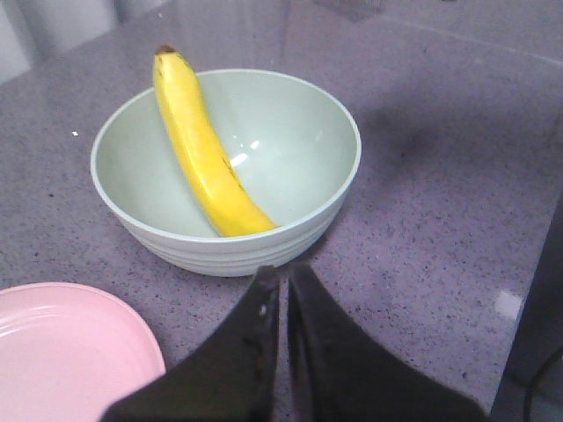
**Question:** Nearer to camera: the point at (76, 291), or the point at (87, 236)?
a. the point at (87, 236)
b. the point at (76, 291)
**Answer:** b.

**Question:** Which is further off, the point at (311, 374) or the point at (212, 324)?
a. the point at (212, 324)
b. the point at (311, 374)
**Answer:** a.

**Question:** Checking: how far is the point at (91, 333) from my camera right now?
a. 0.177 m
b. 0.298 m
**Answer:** b.

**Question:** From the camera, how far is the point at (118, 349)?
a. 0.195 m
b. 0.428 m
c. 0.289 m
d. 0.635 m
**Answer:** c.

